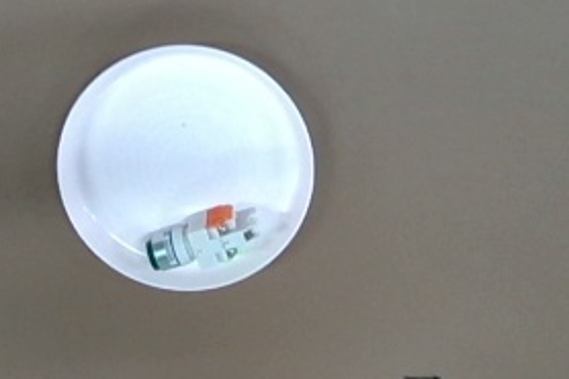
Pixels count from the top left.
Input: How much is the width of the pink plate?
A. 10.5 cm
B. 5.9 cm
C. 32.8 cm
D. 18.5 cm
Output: D
